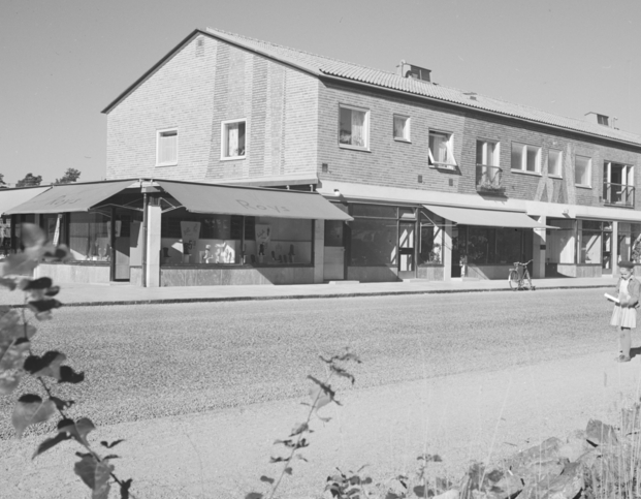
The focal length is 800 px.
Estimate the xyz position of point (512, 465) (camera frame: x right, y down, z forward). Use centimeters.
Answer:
(99, 112, 406)

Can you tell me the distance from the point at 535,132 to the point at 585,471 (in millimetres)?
28976

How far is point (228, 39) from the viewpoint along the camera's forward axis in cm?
2606

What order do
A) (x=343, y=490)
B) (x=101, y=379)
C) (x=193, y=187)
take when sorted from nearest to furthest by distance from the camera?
1. (x=343, y=490)
2. (x=101, y=379)
3. (x=193, y=187)

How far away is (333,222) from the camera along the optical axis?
24.6 metres

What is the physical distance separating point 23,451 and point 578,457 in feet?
10.6

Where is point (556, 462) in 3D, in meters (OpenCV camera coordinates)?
(1.22, 1.10, 4.02)

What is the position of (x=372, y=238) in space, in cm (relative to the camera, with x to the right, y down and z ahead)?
(167, -36, 2552)

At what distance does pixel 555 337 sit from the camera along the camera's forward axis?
36.8ft

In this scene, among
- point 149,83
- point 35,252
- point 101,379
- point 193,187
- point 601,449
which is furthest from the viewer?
point 149,83

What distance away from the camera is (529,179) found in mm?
30666

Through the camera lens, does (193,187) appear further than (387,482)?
Yes

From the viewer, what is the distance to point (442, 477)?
3.67 metres

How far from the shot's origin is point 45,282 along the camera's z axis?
1879 mm

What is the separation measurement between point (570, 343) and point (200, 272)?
42.5 feet

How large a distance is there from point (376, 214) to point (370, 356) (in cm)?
1653

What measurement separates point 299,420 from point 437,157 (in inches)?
888

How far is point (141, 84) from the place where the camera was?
1153 inches

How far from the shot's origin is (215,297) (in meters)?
17.8

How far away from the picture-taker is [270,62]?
25.2m

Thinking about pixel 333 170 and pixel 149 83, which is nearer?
pixel 333 170

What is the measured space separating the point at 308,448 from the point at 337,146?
20107mm

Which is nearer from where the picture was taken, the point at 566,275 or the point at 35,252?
the point at 35,252
